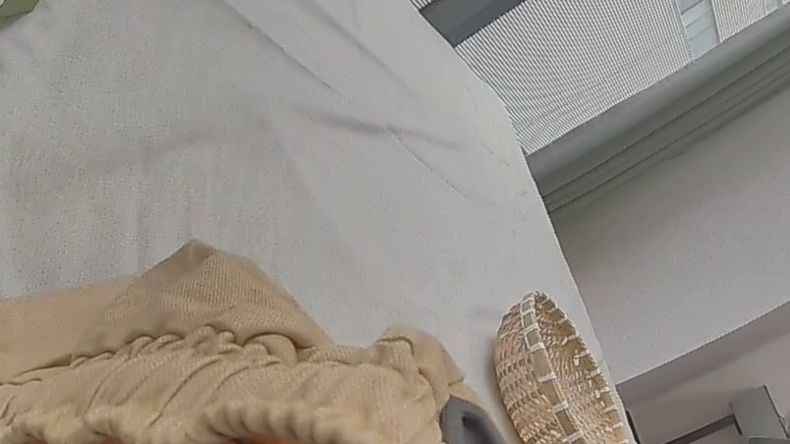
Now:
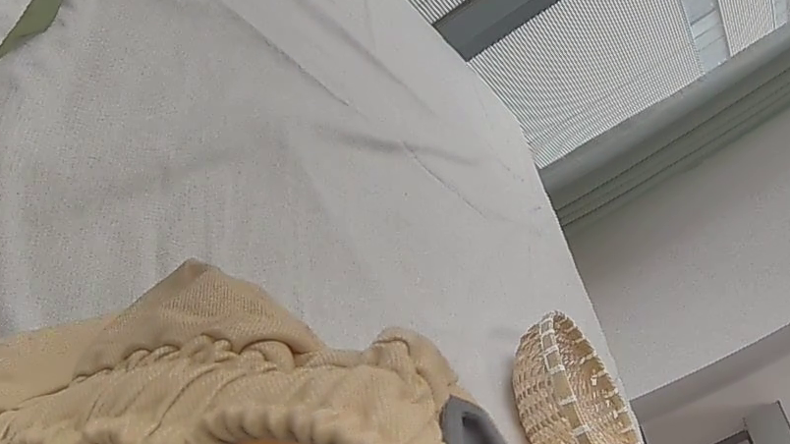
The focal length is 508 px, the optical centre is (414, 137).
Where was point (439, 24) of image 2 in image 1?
[426, 9]
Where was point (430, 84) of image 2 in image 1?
[415, 69]
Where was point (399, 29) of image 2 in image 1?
[384, 15]
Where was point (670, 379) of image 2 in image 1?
[657, 363]
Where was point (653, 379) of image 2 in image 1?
[640, 364]
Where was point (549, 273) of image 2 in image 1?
[534, 256]
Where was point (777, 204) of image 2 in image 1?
[763, 191]
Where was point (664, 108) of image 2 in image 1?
[651, 94]
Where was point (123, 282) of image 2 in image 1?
[104, 254]
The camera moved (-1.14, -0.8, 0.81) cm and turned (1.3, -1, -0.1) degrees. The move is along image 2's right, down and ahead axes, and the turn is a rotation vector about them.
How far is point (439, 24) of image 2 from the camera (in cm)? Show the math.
Same point in image 1: (426, 9)
Lens distortion: small
Without the rotation = (426, 9) rotated by (-1.3, 1, 0.1) degrees = (435, 21)
Parallax in x = 435 - 439 = -4 px, too small to triangulate
Depth: about 153.9 cm
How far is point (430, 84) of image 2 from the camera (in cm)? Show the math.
Same point in image 1: (415, 69)
Lens distortion: small
Without the rotation = (415, 69) rotated by (-1.3, 1, 0.1) degrees = (424, 81)
Parallax in x = 424 - 430 = -6 px, too small to triangulate
Depth: about 100.9 cm
